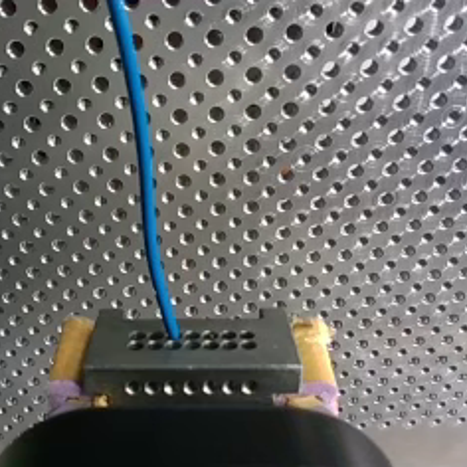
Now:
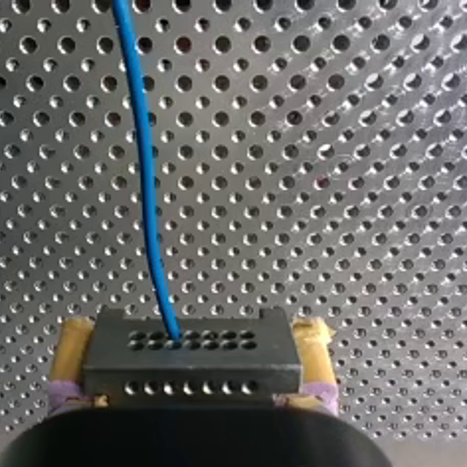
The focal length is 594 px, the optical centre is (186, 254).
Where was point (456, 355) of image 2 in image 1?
[433, 340]
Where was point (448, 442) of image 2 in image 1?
[432, 428]
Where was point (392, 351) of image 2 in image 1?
[370, 340]
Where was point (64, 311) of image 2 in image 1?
[35, 322]
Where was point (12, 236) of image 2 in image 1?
out of view
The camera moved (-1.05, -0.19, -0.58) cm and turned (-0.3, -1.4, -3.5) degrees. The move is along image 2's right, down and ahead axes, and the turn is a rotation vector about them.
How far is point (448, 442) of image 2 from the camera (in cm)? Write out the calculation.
Same point in image 1: (432, 428)
Lens distortion: small
With the camera's turn undone = (432, 428) rotated by (0.3, 1.4, 3.5) degrees = (438, 442)
Shift in x = 438 − 448 = -10 px
Pixels from centre = 438 − 186 = 252 px
Depth = (focal length × move right − pixels from centre × move ahead) ÷ shift = (594 × (-1.05) − 252 × (-0.58)) ÷ (-10) = (-623.7 − (-146.16)) ÷ (-10) = -477.54 ÷ (-10) = 47.8 cm
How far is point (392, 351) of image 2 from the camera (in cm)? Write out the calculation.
Same point in image 1: (370, 340)
Lens distortion: small
With the camera's turn undone = (370, 340) rotated by (0.3, 1.4, 3.5) degrees = (380, 349)
Shift in x = 380 − 392 = -12 px
Pixels from centre = 380 − 186 = 194 px
Depth = (focal length × move right − pixels from centre × move ahead) ÷ shift = (594 × (-1.05) − 194 × (-0.58)) ÷ (-12) = (-623.7 − (-112.52)) ÷ (-12) = -511.18 ÷ (-12) = 42.6 cm
